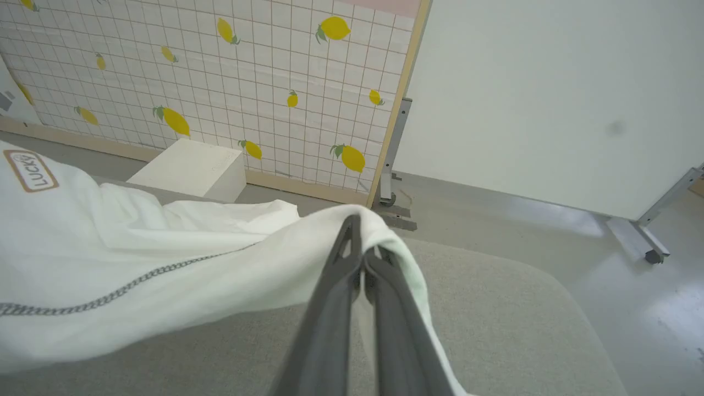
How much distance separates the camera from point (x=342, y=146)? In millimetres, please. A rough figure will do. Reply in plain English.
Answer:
Point (x=342, y=146) sits 865 mm from the camera.
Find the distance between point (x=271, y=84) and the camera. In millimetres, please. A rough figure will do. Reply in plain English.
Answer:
The distance between the lens and point (x=271, y=84) is 771 mm.
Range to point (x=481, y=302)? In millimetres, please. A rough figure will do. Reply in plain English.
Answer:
The photo places point (x=481, y=302) at a depth of 365 mm.
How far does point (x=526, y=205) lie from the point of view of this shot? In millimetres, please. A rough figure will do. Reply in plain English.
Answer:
Point (x=526, y=205) is at a depth of 1212 mm.
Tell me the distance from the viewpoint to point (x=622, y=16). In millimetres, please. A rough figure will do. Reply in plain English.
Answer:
The camera sees point (x=622, y=16) at a depth of 697 mm.
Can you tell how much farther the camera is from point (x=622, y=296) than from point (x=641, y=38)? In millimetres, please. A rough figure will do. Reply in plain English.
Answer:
The distance from the camera to point (x=622, y=296) minus the distance to point (x=641, y=38) comes out to 171 mm.
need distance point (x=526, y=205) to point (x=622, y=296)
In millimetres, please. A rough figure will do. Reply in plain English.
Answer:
The Euclidean distance from point (x=526, y=205) to point (x=622, y=296) measures 464 mm.
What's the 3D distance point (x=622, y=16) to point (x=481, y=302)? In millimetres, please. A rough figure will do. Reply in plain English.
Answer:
Taking depth into account, point (x=622, y=16) and point (x=481, y=302) are 926 mm apart.
